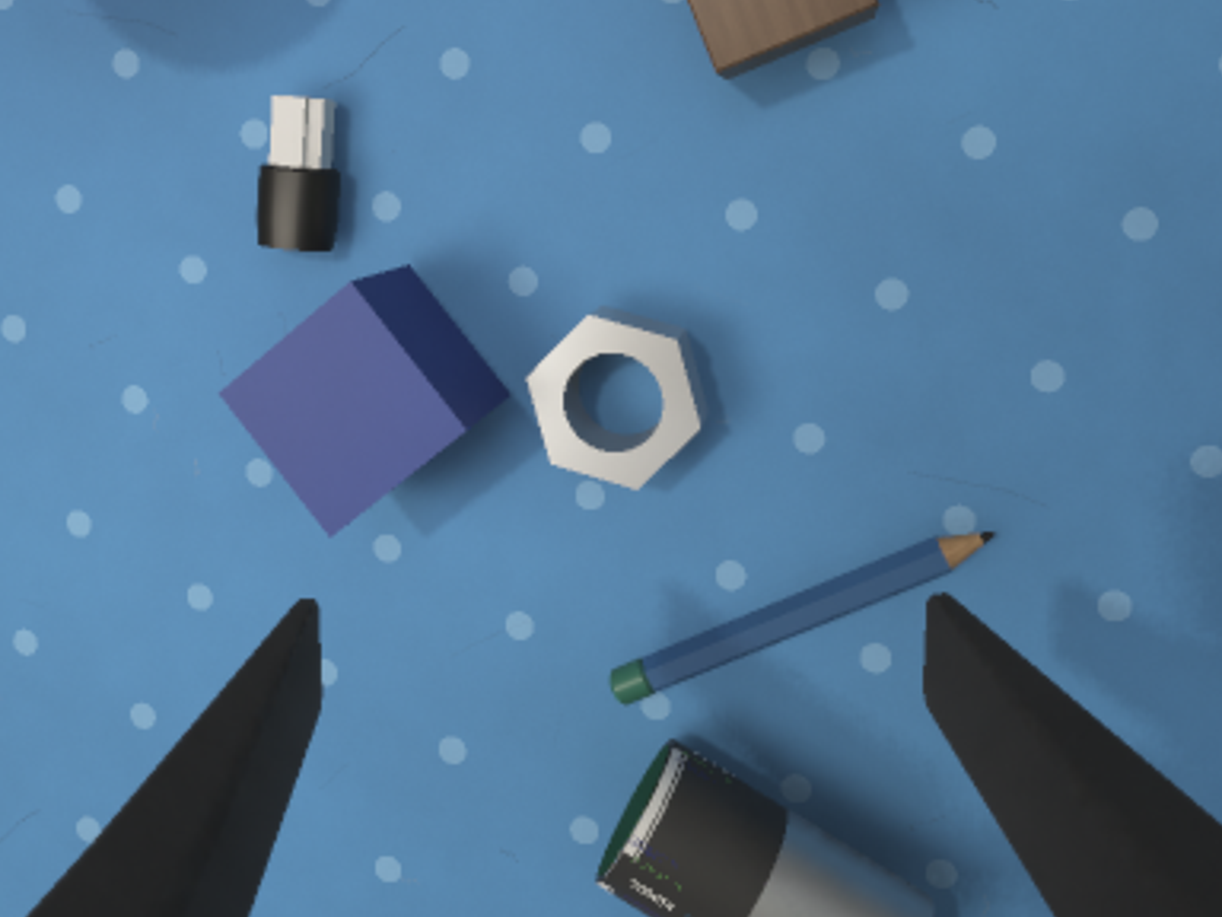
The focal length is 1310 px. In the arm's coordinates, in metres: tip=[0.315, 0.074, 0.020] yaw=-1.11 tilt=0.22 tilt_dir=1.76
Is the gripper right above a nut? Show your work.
Nut: pixel (583, 431)
Spot straight below the gripper: (704, 450)
Error right in the image ≈ -0.024 m
Error up in the image ≈ 0.005 m
Image right, in the arm's axes = (cos(yaw), sin(yaw)) = (cos(-1.11), sin(-1.11)) = (0.445, -0.896)
Image up, in the arm's axes = (-sin(yaw), cos(yaw)) = (0.896, 0.445)
Move = error right × image right + error up × image up = -0.024 × (0.445, -0.896) + 0.005 × (0.896, 0.445) = (-0.006, 0.024) m
New position = tip + move = (0.315, 0.074) + (-0.006, 0.024) = (0.309, 0.098) m
Distance to move = √((-0.006)² + 0.024²) = 0.025 m
Lined up (within 0.02 m)? 0.025 ≥ 0.02, so no
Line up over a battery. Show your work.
Battery: pixel (771, 896)
Spot straight below the gripper: (704, 450)
Error right in the image ≈ 0.016 m
Error up in the image ≈ -0.080 m
Image right, in the arm's axes = (cos(yaw), sin(yaw)) = (cos(-1.11), sin(-1.11)) = (0.445, -0.896)
Image up, in the arm's axes = (-sin(yaw), cos(yaw)) = (0.896, 0.445)
Move = error right × image right + error up × image up = 0.016 × (0.445, -0.896) + (-0.080) × (0.896, 0.445) = (-0.065, -0.050) m
New position = tip + move = (0.315, 0.074) + (-0.065, -0.050) = (0.250, 0.024) m
Distance to move = √((-0.065)² + (-0.050)²) = 0.082 m
Lined up to begin with (within 0.02 m)? 0.082 ≥ 0.02, so no
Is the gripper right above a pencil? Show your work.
Pencil: pixel (793, 616)
Spot straight below the gripper: (704, 450)
Error right in the image ≈ 0.019 m
Error up in the image ≈ -0.033 m
Image right, in the arm's axes = (cos(yaw), sin(yaw)) = (cos(-1.11), sin(-1.11)) = (0.445, -0.896)
Image up, in the arm's axes = (-sin(yaw), cos(yaw)) = (0.896, 0.445)
Move = error right × image right + error up × image up = 0.019 × (0.445, -0.896) + (-0.033) × (0.896, 0.445) = (-0.021, -0.032) m
New position = tip + move = (0.315, 0.074) + (-0.021, -0.032) = (0.294, 0.042) m
Distance to move = √((-0.021)² + (-0.032)²) = 0.038 m
Lined up (within 0.02 m)? 0.038 ≥ 0.02, so no
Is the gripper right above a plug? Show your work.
Plug: pixel (300, 176)
Spot straight below the gripper: (704, 450)
Error right in the image ≈ -0.085 m
Error up in the image ≈ 0.059 m
Image right, in the arm's axes = (cos(yaw), sin(yaw)) = (cos(-1.11), sin(-1.11)) = (0.445, -0.896)
Image up, in the arm's axes = (-sin(yaw), cos(yaw)) = (0.896, 0.445)
Move = error right × image right + error up × image up = -0.085 × (0.445, -0.896) + 0.059 × (0.896, 0.445) = (0.015, 0.102) m
New position = tip + move = (0.315, 0.074) + (0.015, 0.102) = (0.330, 0.176) m
Distance to move = √(0.015² + 0.102²) = 0.103 m
Lined up (within 0.02 m)? 0.103 ≥ 0.02, so no
